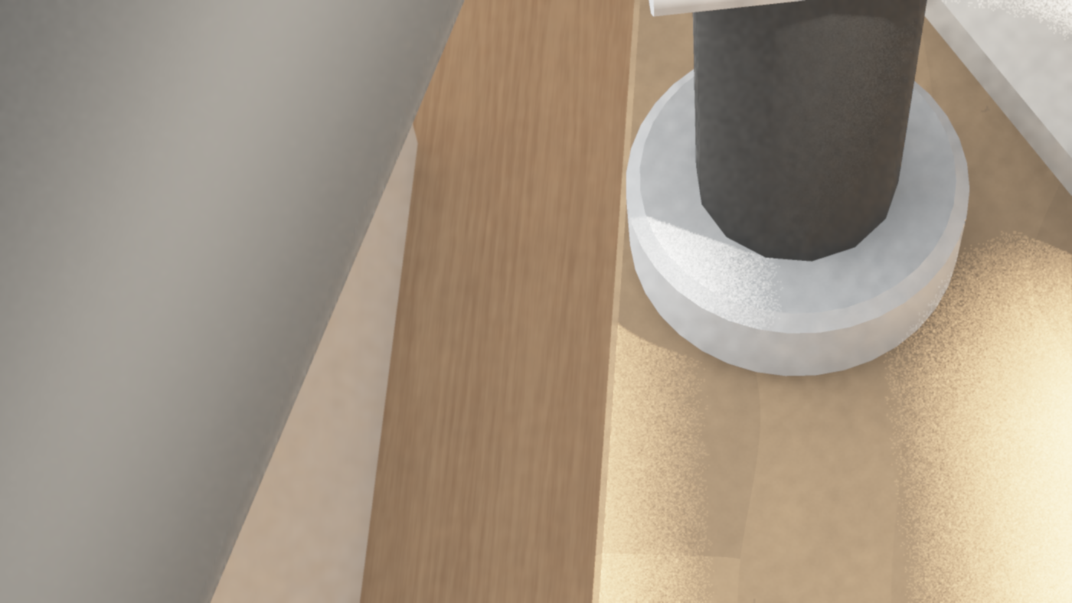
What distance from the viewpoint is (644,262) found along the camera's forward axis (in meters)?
0.55

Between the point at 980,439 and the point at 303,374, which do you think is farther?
the point at 980,439

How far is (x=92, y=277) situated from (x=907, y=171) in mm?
374

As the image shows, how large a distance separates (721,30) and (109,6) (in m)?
0.27

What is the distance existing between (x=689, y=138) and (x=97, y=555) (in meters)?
0.37

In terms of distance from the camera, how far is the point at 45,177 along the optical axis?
0.659 ft

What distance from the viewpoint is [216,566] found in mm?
223

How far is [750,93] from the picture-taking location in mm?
468

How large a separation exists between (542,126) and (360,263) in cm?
29.2

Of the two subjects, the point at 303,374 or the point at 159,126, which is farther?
the point at 303,374

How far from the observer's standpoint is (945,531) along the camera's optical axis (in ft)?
1.74

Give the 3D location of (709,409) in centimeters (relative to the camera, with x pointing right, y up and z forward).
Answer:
(4.9, -3.0, 55.3)

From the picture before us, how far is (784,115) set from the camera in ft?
1.54

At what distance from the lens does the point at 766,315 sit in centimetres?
52.7

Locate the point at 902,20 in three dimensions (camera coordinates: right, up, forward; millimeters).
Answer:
(84, 64, 448)

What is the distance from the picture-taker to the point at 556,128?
5.538ft

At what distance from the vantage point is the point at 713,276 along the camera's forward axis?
1.747 ft

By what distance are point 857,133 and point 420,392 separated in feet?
3.68

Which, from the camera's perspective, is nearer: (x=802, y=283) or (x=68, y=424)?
(x=68, y=424)

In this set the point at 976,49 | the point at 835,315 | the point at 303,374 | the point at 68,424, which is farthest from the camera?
the point at 976,49

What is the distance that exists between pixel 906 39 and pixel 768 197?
64 millimetres

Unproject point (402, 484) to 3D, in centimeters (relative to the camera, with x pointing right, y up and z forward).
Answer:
(-10.6, -14.4, 154.7)

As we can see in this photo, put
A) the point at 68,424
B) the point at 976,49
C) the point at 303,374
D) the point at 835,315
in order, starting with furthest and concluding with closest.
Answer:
1. the point at 976,49
2. the point at 835,315
3. the point at 303,374
4. the point at 68,424
